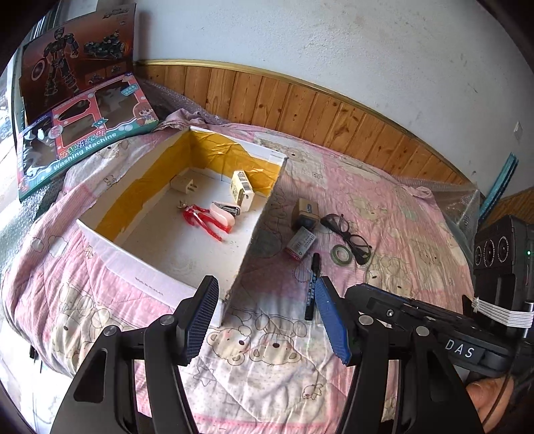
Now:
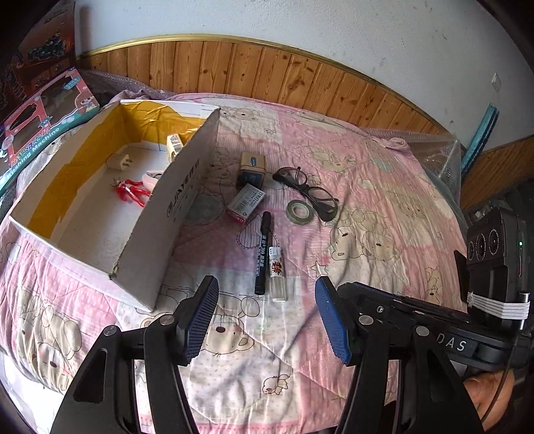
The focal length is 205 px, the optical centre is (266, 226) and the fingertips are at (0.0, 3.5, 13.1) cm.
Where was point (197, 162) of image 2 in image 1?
[266, 203]
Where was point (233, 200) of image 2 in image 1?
[291, 240]
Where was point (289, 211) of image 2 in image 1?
[333, 254]
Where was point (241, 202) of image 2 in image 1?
[297, 243]
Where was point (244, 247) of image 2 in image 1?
[298, 281]
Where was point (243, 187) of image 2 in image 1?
[299, 229]
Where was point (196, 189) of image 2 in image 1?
[259, 226]
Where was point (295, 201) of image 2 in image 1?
[338, 245]
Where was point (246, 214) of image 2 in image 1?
[301, 254]
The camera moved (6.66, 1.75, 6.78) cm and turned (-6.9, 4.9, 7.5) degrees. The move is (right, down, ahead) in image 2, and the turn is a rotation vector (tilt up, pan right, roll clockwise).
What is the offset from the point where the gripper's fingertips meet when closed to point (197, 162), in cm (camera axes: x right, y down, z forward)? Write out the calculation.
Same point in image 1: (266, 203)
Lens distortion: too large to triangulate
Estimated depth ≈ 27.3 cm
Right of the camera ≈ -9.9 cm
Down from the camera ≈ -9.2 cm
Offset = (right, down, depth) − fingertips = (-9.9, -9.2, 27.3) − (0.0, 3.5, 13.1) = (-9.9, -12.7, 14.2) cm
Between the fingers? no
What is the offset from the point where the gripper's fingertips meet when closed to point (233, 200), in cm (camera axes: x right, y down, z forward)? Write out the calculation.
Same point in image 1: (291, 240)
Lens distortion: small
Without the rotation = (291, 240) rotated by (6.9, -4.9, -7.5) degrees = (273, 213)
Disparity in x = 273 − 233 = 40 px
Pixels from centre = 273 − 266 = 7 px
Depth = (focal length × move right − pixels from centre × move ahead) / disparity = (205 × 6.66 − 7 × 6.78) / 40 = (1365.3 − 47.46) / 40 = 1317.84 / 40 = 32.9 cm
Right of the camera = (x − centre x) × depth / focal length = (233 − 266) × 32.9 / 205 = -5.3 cm
Down from the camera = (y − centre y) × depth / focal length = (200 − 226) × 32.9 / 205 = -4.2 cm
Offset = (right, down, depth) − fingertips = (-5.3, -4.2, 32.9) − (0.0, 3.5, 13.1) = (-5.3, -7.7, 19.8) cm
Between the fingers? no
